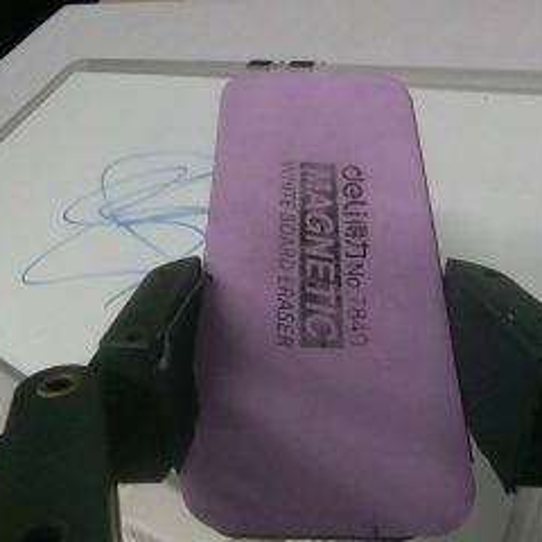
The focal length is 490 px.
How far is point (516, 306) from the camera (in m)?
0.078
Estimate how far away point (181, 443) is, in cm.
8.0
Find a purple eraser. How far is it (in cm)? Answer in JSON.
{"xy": [328, 457], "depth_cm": 8.1}
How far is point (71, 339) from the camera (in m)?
0.245
